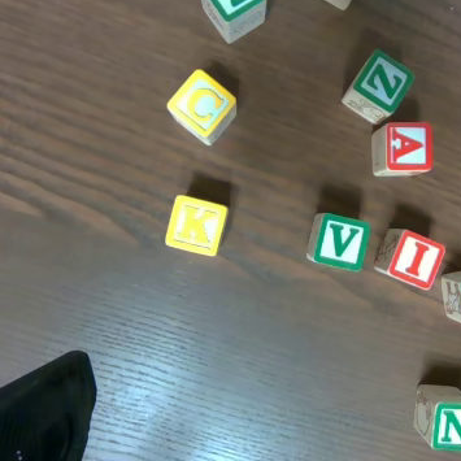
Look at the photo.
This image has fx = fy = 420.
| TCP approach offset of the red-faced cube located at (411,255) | 0.154 m |
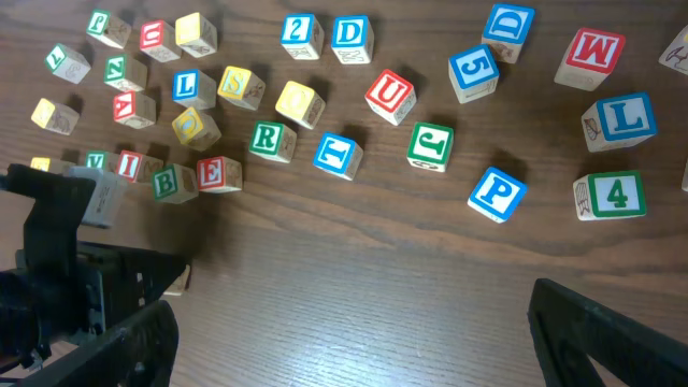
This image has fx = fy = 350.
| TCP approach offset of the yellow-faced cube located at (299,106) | 0.241 m |
